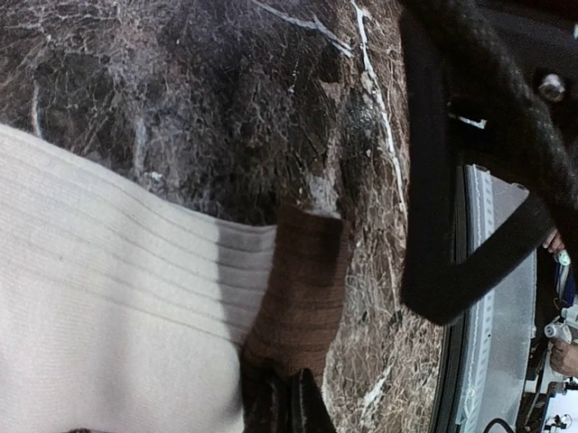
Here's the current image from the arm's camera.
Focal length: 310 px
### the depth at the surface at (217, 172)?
10.1cm or so.

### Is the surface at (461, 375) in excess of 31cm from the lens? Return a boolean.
false

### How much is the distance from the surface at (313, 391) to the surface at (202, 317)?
Looks like 4.1cm.

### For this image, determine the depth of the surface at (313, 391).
I'd estimate 7.6cm.

